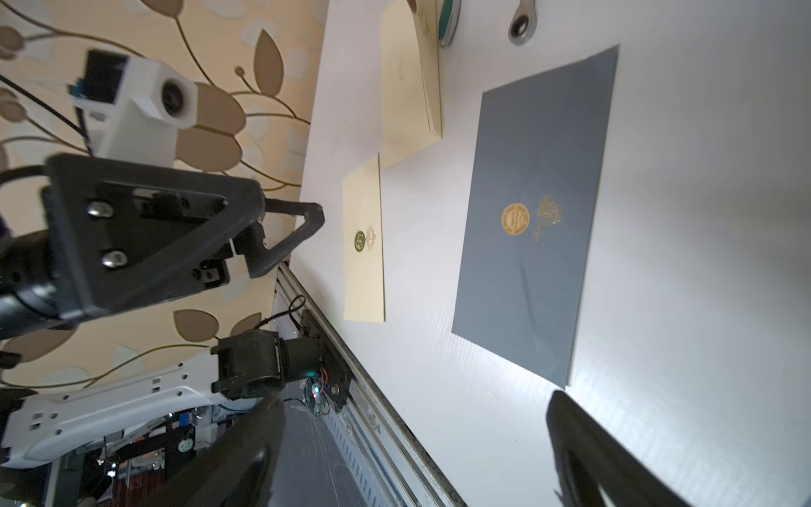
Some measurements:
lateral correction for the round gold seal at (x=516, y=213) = right
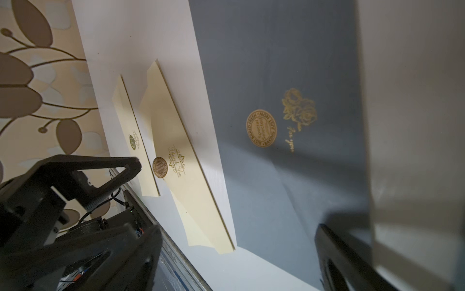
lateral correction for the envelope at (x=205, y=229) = left
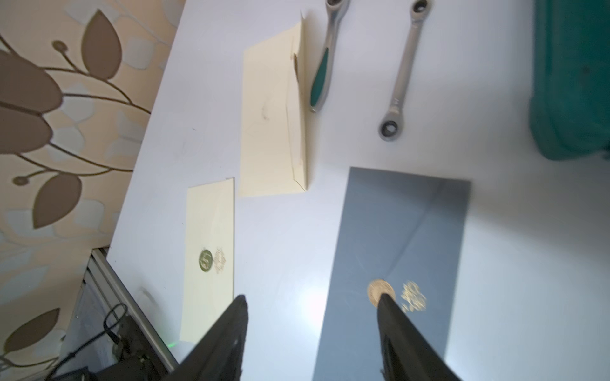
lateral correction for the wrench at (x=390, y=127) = right
